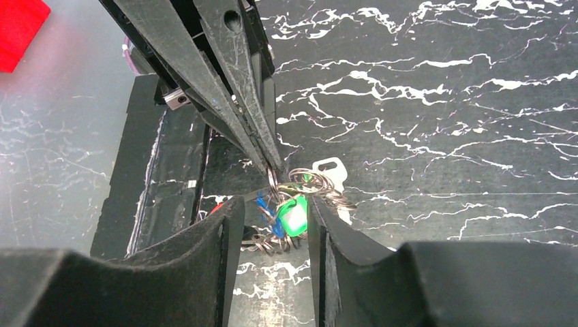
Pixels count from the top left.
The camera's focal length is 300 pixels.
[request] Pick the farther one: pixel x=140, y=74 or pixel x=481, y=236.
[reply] Pixel x=140, y=74.
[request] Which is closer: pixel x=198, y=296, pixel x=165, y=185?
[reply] Pixel x=198, y=296.
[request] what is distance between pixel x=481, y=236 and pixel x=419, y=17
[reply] 11.1 inches.
